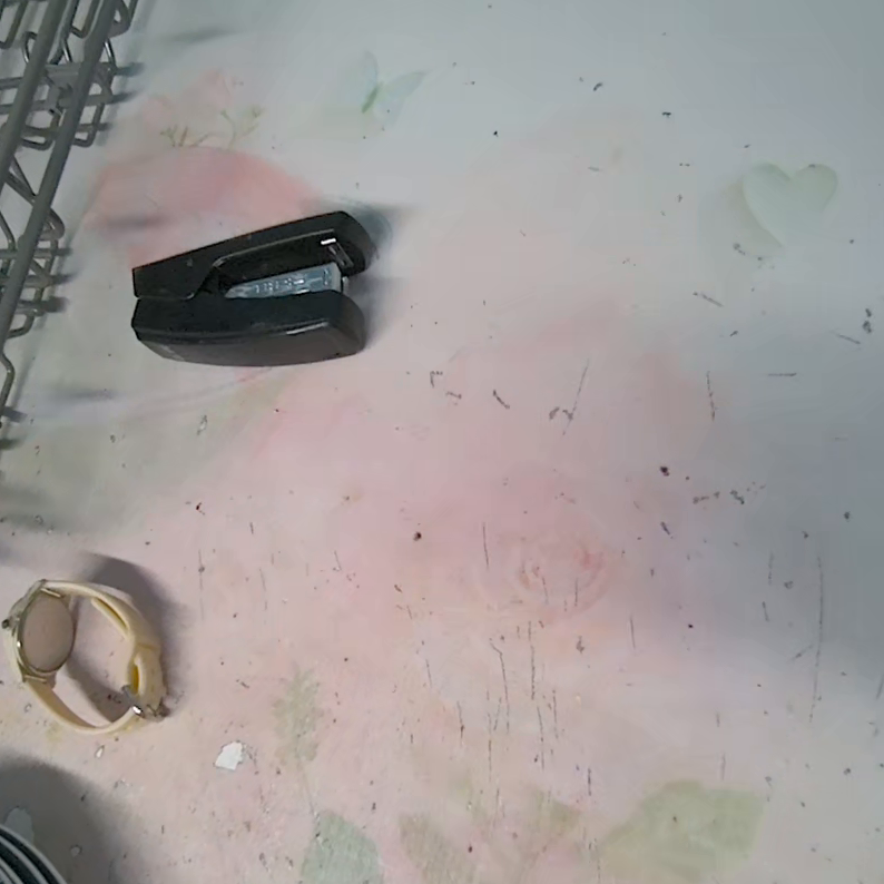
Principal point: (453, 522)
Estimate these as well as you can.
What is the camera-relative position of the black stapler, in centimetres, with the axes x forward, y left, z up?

(31.1, 9.5, 9.4)

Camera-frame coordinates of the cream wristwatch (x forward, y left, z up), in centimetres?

(30.5, 17.7, -3.1)

